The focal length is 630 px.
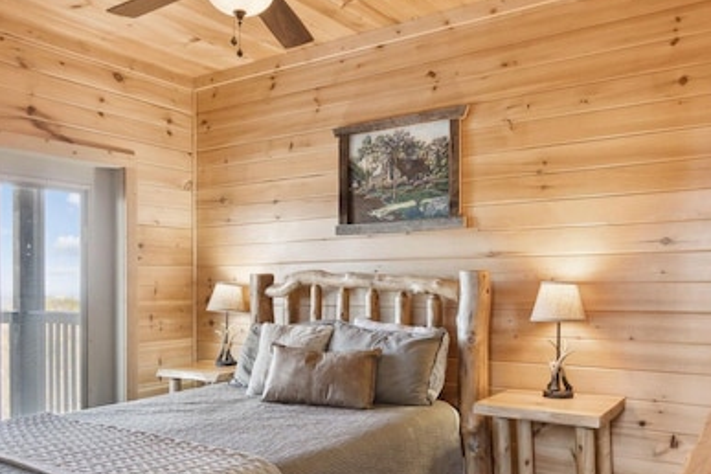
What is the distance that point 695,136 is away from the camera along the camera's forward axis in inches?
109

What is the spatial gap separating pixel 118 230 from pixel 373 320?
187 cm

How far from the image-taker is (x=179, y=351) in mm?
4536

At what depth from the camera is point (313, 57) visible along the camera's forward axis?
161 inches

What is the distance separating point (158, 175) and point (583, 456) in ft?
10.8

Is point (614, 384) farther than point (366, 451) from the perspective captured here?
Yes

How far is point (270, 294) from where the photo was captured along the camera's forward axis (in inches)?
158

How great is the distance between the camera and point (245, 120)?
445 cm

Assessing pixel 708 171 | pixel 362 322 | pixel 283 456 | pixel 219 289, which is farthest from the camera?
pixel 219 289

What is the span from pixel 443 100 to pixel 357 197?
763 mm

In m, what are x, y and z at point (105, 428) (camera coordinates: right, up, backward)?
(-0.99, -0.77, -2.52)

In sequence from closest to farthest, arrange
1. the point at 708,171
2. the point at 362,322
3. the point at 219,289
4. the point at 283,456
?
the point at 283,456
the point at 708,171
the point at 362,322
the point at 219,289

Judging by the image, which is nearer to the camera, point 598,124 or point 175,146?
point 598,124

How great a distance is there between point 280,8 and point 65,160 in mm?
2181

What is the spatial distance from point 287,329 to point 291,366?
0.43 m

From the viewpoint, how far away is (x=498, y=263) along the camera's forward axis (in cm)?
329

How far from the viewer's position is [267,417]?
2.74 meters

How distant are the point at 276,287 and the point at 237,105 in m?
1.35

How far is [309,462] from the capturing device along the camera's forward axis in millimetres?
2180

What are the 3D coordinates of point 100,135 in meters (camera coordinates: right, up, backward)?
(-1.60, 0.63, -4.16)

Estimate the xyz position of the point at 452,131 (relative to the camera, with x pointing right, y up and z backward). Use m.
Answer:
(0.53, 0.57, -3.47)

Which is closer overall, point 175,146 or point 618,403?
point 618,403

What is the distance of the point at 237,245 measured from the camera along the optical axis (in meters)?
4.42
